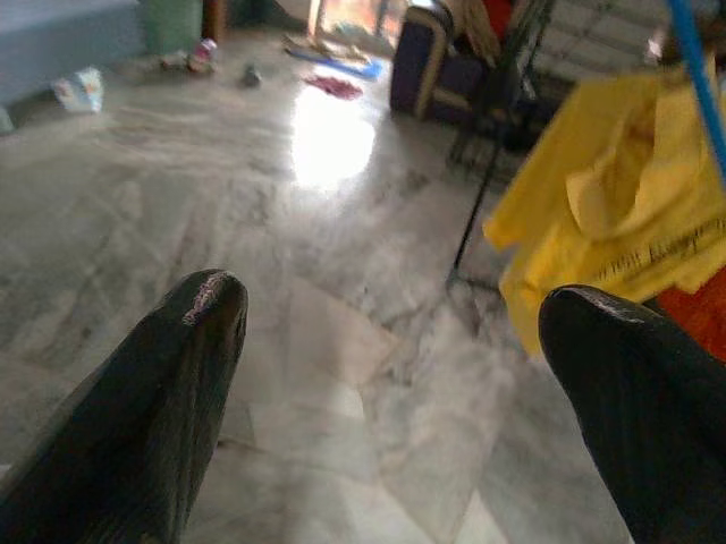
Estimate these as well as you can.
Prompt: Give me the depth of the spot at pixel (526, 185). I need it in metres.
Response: Around 1.000 metres.

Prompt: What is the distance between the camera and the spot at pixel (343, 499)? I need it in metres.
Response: Around 0.840 metres.

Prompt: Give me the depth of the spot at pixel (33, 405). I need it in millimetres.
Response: Approximately 831 millimetres.

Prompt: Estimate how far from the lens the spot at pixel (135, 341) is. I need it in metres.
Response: 0.068 metres, roughly.

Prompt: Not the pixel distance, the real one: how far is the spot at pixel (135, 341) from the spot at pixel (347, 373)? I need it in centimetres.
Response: It comes to 99.8 centimetres.

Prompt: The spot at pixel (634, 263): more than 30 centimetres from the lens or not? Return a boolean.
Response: true

